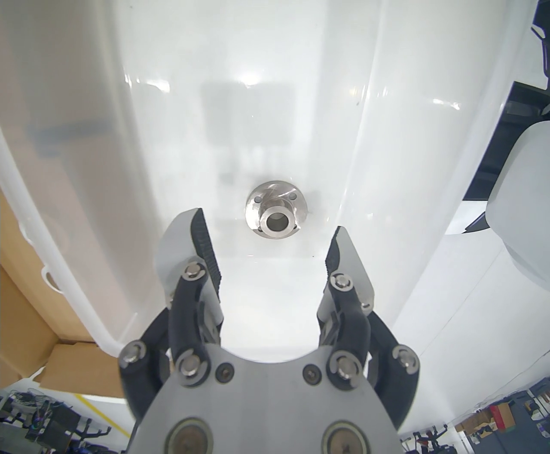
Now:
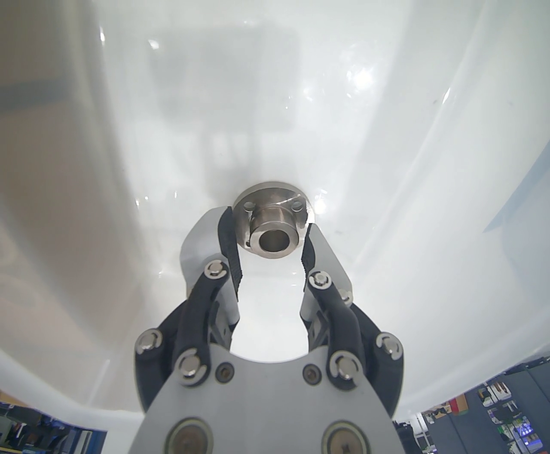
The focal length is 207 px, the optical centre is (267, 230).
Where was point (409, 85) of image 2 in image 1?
[337, 96]
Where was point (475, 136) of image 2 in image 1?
[405, 124]
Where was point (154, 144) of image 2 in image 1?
[167, 157]
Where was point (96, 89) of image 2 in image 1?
[129, 125]
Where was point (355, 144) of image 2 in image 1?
[307, 143]
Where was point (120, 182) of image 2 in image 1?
[145, 185]
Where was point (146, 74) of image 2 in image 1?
[159, 113]
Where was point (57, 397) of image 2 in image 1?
[99, 328]
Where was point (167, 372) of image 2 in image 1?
on the gripper
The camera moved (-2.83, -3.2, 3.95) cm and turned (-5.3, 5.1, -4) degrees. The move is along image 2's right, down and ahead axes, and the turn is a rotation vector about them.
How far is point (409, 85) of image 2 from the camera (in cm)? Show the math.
Same point in image 1: (337, 96)
Lens distortion: too large to triangulate
Depth by eye ≈ 10.0 cm
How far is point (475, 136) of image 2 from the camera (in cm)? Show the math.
Same point in image 1: (405, 124)
Lens distortion: too large to triangulate
Depth by eye ≈ 11.6 cm
